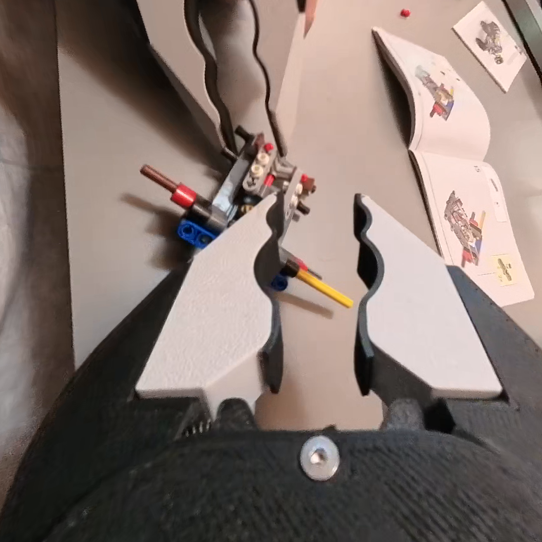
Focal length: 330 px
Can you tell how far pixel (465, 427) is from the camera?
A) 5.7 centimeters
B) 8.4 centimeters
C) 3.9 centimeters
A
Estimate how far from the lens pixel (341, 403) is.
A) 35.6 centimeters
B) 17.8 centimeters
B
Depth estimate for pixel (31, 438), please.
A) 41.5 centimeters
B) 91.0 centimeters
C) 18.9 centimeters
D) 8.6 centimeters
C
